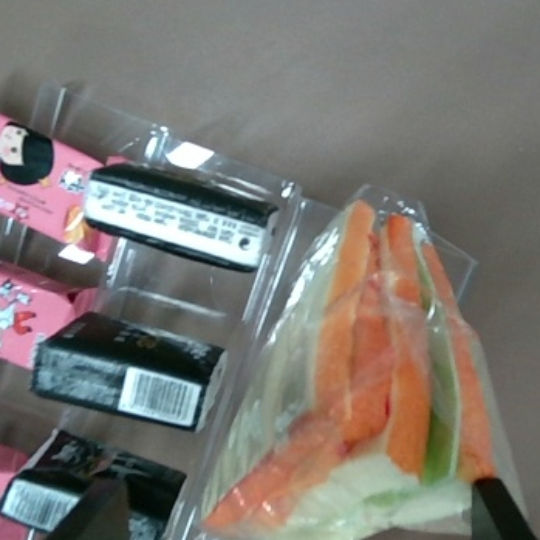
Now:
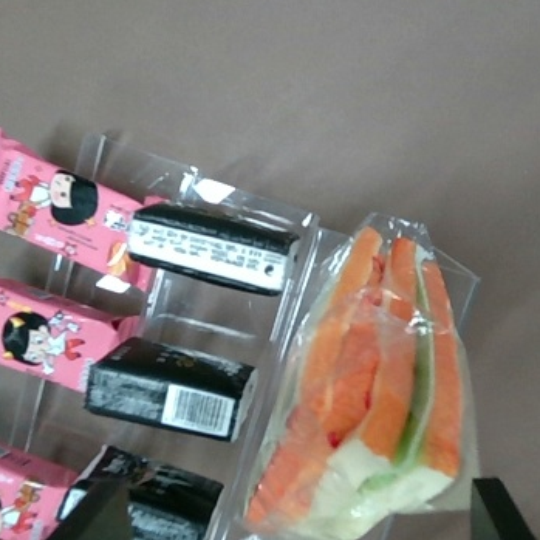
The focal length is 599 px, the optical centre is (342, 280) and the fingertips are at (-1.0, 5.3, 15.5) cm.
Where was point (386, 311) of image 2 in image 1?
[394, 300]
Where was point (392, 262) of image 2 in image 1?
[390, 242]
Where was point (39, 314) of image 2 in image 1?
out of view
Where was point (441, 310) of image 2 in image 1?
[446, 298]
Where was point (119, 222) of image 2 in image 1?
[78, 183]
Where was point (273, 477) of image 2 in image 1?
[254, 483]
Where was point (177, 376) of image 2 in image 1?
[136, 358]
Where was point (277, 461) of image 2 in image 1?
[265, 468]
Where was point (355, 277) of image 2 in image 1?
[354, 259]
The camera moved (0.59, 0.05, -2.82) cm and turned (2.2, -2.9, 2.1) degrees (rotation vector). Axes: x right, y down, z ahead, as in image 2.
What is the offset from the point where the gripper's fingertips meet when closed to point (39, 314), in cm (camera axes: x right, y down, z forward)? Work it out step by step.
Match in image 1: out of view, so can't triangulate
Depth by eye: about 35.8 cm
Right of the camera: about -18.3 cm
Down from the camera: about 2.1 cm
Offset = (right, down, depth) - fingertips = (-18.3, 2.1, 35.8) - (-1.0, 5.3, 15.5) = (-17.3, -3.2, 20.3) cm
Between the fingers? no
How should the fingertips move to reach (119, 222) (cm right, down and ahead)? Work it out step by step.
Match in image 1: (78, 183)
Lens distortion: small
With the camera's turn undone = (78, 183) rotated by (-2.2, 2.9, -2.1) degrees = (112, 217)
Shift in x = 112 - 119 = -7 px, too small to triangulate
Depth by eye: about 35.1 cm
Right of the camera = (x - centre x) * depth / focal length = (119 - 342) * 35.1 / 599 = -13.1 cm
Down from the camera = (y - centre y) * depth / focal length = (222 - 280) * 35.1 / 599 = -3.4 cm
Offset = (right, down, depth) - fingertips = (-13.1, -3.4, 35.1) - (-1.0, 5.3, 15.5) = (-12.1, -8.7, 19.6) cm
Between the fingers? no
